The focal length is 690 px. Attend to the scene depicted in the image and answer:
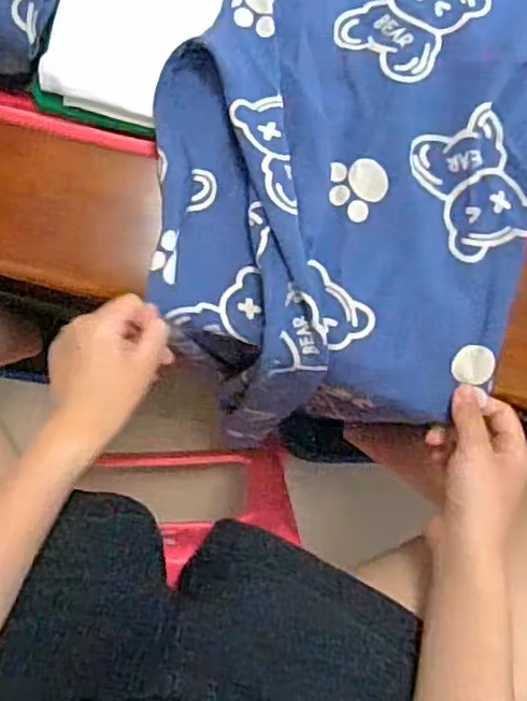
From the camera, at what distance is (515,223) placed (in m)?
0.52

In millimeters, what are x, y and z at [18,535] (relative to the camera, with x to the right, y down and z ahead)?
(-153, 114, 426)

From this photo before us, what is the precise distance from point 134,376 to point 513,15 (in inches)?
15.20

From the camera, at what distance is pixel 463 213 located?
1.724 feet

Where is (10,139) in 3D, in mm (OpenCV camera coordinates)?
(-201, -168, 509)

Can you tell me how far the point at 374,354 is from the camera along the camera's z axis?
537 mm

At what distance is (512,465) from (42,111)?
17.28 inches

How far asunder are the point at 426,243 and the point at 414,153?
6.8 cm

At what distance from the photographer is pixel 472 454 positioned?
49.6 centimetres

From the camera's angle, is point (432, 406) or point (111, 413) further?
point (432, 406)

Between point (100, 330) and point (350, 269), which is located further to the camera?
point (350, 269)

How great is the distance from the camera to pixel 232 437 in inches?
29.92

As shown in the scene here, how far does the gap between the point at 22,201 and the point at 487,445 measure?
0.38 meters

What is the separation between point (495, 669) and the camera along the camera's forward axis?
1.491 ft

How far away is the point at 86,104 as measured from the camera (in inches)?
20.44

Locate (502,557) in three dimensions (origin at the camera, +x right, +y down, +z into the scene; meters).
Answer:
(0.147, 0.127, 0.484)

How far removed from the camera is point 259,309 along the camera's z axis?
51.5cm

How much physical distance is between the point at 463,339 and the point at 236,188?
20.0cm

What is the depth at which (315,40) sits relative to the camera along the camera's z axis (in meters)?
0.52

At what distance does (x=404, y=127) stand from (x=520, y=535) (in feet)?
0.96

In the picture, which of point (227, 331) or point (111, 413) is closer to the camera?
point (111, 413)
